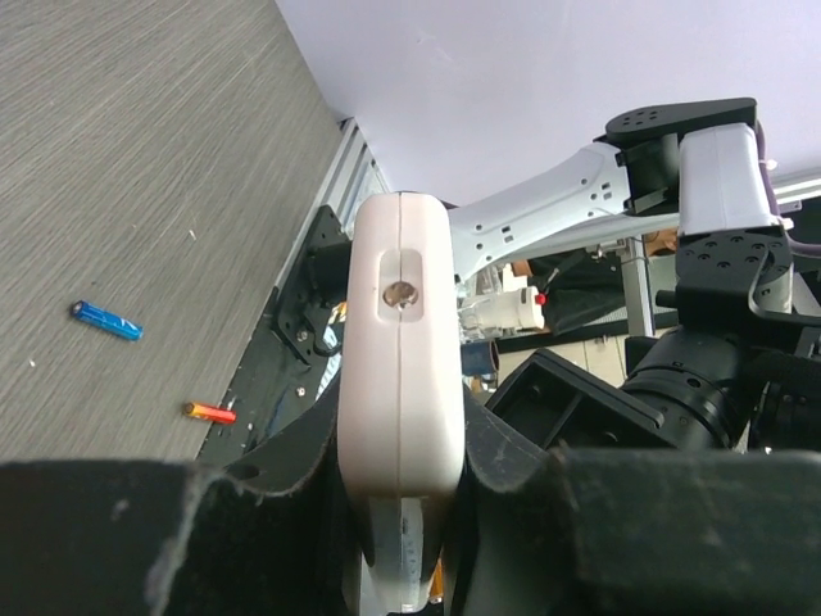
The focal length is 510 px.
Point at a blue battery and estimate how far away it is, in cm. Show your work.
Position in the image: (84, 311)
Edge pixels: (72, 306), (141, 336)
Span in pixels = √((141 - 72)² + (336 - 306)²) = 75 px
Real span ≈ 4.3 cm
Depth = focal length · real span / span in pixels = 510 · 4.3 / 75 = 29.2 cm
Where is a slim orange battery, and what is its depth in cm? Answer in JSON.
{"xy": [200, 411], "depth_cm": 35.8}
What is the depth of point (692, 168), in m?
0.395
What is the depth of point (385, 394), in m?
0.067
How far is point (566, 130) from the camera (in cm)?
72.7
